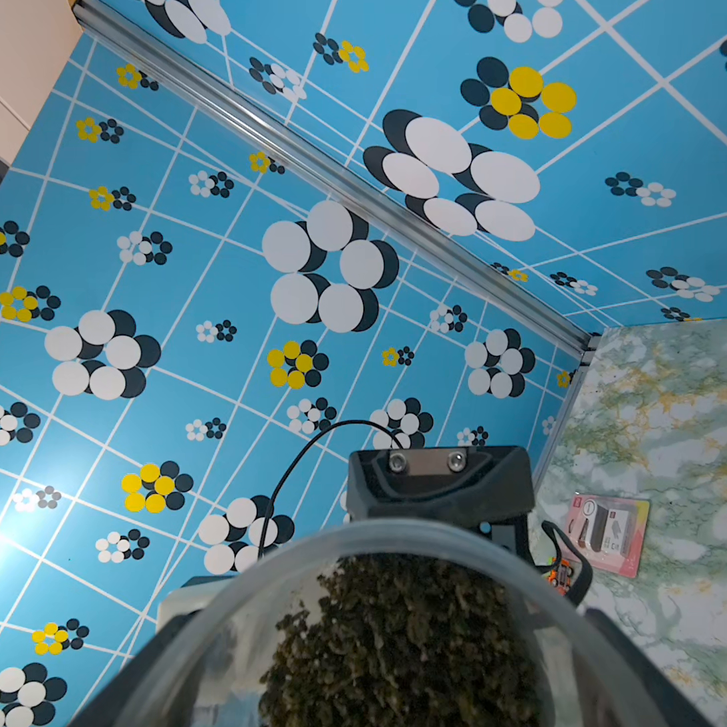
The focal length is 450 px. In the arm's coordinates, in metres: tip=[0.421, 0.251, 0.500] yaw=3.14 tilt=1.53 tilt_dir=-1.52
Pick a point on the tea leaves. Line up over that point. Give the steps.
Tea leaves: pixel (393, 686)
Spot straight below the gripper: (369, 639)
Error right in the image ≈ -0.001 m
Error up in the image ≈ -0.006 m
Image right, in the arm's axes = (cos(yaw), sin(yaw)) = (cos(3.14), sin(3.14)) = (-1.000, 0.002)
Image up, in the arm's axes = (-sin(yaw), cos(yaw)) = (-0.002, -1.000)
Move = error right · image right + error up · image up = -0.001 · (-1.000, 0.002) + (-0.006) · (-0.002, -1.000) = (0.001, 0.006) m
Target = tip + move = (0.421, 0.251) + (0.001, 0.006) = (0.422, 0.257) m
Length of the move = √(0.001² + 0.006²) = 0.006 m
Lined up to begin with (within 0.02 m)? 0.006 < 0.02, so yes
